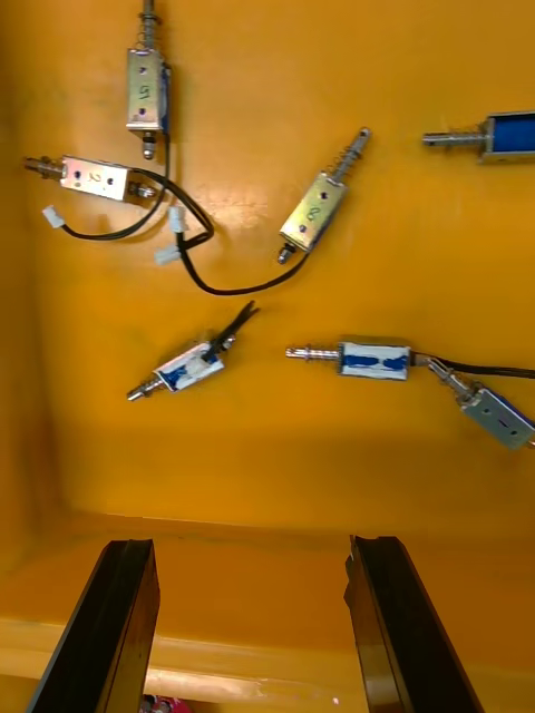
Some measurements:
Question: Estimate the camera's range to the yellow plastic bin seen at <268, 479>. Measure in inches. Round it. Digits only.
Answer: 9

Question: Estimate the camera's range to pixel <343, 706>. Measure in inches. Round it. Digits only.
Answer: 6

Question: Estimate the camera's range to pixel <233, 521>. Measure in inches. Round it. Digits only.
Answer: 9

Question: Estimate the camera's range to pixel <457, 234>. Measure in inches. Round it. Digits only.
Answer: 7

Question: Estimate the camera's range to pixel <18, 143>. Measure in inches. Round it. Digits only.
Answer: 8

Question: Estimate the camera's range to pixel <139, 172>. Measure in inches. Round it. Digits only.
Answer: 7

